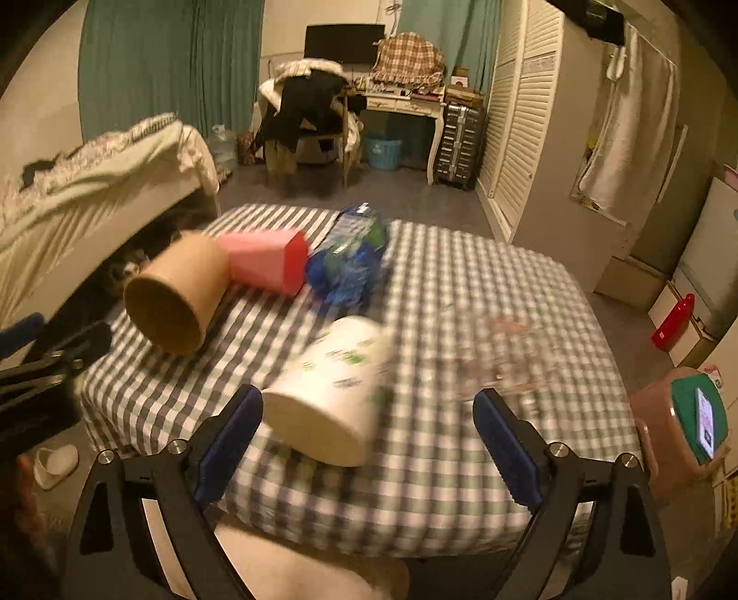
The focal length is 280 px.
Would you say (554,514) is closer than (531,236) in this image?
Yes

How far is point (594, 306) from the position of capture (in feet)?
3.883

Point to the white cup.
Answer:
[332, 397]

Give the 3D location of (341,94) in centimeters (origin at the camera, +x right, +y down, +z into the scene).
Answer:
(-17.1, -132.1, 137.4)

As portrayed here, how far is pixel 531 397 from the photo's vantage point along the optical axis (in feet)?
0.718

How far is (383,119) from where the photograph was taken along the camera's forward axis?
222.0cm

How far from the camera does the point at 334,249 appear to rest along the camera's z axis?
24.0 cm

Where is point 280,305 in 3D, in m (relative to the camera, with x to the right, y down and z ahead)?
(-0.089, -0.005, 0.278)

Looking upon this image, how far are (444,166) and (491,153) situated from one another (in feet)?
1.400

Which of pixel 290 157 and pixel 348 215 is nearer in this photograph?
pixel 348 215

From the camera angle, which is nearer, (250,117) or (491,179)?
(491,179)

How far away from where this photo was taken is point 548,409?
0.210 metres

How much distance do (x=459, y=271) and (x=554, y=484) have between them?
31.9 cm

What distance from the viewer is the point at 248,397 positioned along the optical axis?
0.307 ft

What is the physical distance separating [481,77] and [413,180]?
122.4 centimetres

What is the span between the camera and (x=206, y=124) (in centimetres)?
249.5

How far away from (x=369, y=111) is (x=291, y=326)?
8.717ft

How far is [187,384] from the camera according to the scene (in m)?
0.198
